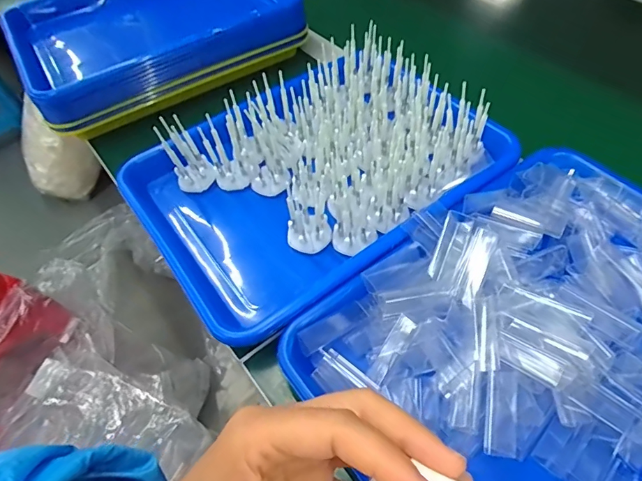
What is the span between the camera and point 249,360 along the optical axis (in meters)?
0.339

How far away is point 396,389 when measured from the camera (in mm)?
296

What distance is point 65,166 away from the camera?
110.7 centimetres

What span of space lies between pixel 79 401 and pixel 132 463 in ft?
1.680

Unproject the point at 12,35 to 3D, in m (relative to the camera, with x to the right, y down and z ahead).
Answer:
(-0.381, -0.254, 0.555)

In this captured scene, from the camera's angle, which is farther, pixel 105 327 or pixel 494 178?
pixel 105 327

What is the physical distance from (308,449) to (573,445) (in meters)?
0.194

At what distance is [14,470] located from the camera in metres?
0.258

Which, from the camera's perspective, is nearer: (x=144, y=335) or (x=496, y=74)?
(x=144, y=335)

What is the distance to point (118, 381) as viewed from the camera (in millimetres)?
729

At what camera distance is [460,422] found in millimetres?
279

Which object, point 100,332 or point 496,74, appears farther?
point 496,74

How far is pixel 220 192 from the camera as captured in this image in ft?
1.454

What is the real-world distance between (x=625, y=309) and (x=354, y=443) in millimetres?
255

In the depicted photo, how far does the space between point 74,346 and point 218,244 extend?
51.2 cm

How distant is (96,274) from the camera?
1.100m

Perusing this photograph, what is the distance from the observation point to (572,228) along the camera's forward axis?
35.4 cm

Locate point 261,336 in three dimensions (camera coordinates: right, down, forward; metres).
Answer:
(-0.043, 0.070, 0.322)

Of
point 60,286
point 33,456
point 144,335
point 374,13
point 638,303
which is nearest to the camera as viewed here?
point 33,456

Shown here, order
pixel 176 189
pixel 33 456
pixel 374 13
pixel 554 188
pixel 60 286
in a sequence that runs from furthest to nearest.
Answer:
pixel 374 13 > pixel 60 286 > pixel 176 189 > pixel 554 188 > pixel 33 456

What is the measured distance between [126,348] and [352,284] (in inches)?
25.45

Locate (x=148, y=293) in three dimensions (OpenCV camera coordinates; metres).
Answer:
(-0.426, 0.132, 1.101)

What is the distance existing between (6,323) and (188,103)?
458 millimetres
